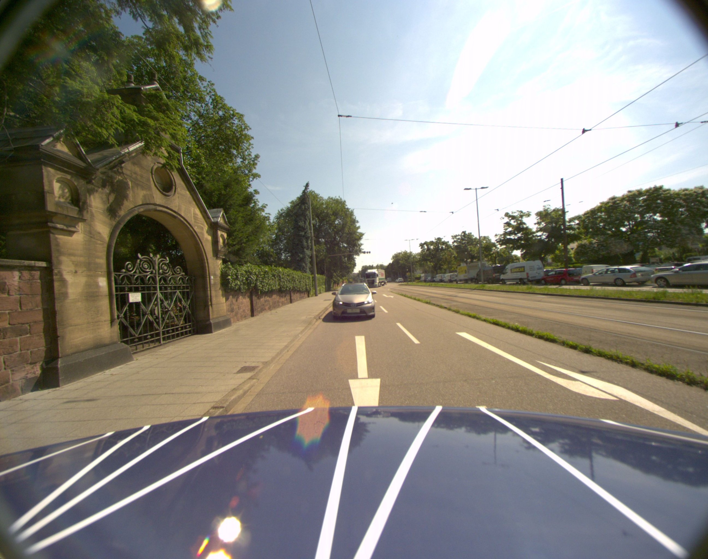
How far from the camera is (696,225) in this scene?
37.2 meters

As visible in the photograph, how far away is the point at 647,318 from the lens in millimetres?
7625

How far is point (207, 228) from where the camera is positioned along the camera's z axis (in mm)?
7929

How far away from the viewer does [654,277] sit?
638 inches

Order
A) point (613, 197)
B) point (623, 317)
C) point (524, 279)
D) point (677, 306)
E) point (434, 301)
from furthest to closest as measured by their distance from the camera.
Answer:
1. point (613, 197)
2. point (524, 279)
3. point (434, 301)
4. point (677, 306)
5. point (623, 317)

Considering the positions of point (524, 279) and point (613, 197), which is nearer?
point (524, 279)

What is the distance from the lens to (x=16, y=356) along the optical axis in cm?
347

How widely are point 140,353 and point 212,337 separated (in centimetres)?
194

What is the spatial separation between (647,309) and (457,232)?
4290cm

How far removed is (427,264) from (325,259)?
140 feet

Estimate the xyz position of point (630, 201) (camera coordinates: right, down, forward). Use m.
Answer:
(44.18, -12.92, 39.90)

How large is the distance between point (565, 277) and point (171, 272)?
97.3 feet

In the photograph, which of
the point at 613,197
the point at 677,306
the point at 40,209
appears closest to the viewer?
the point at 40,209

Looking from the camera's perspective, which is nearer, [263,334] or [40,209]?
[40,209]

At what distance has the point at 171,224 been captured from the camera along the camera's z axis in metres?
6.62

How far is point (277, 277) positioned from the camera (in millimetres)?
14402

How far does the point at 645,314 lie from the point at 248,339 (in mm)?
12975

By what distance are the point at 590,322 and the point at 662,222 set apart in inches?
1917

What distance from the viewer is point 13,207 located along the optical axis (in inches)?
135

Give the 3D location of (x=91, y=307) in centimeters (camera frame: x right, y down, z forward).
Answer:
(-510, 49, 481)

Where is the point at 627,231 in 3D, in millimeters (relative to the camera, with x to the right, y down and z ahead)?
(43977, -8193, 40269)

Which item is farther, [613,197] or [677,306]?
[613,197]

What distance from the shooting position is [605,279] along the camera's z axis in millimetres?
19387
